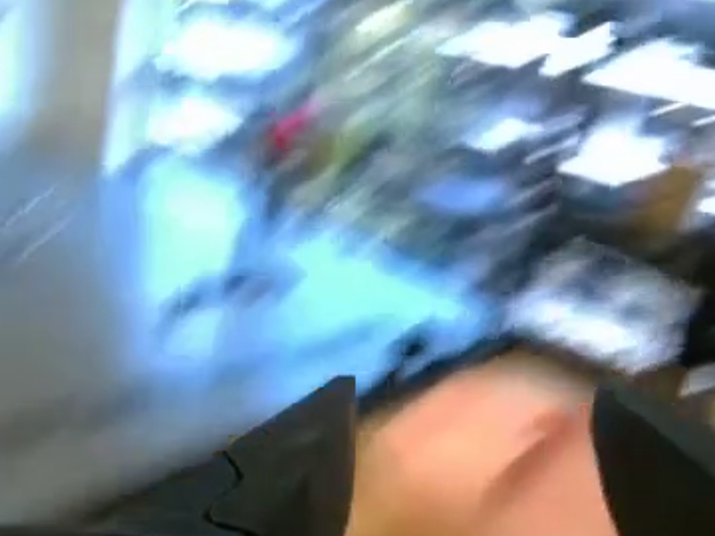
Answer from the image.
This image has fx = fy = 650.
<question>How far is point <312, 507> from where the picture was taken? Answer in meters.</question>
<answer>0.08m.</answer>
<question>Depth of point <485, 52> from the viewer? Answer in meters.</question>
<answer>3.08m.</answer>
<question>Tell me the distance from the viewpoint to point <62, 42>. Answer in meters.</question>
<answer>3.36m.</answer>
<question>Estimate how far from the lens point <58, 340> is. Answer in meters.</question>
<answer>2.55m.</answer>
